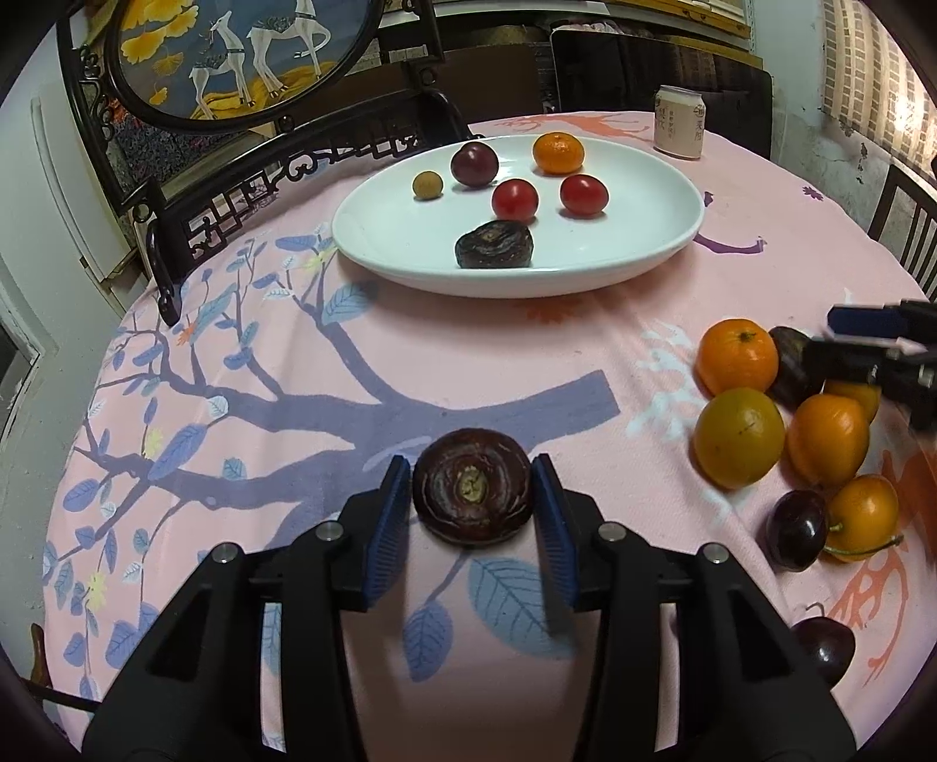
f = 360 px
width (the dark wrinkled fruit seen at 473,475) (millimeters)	37
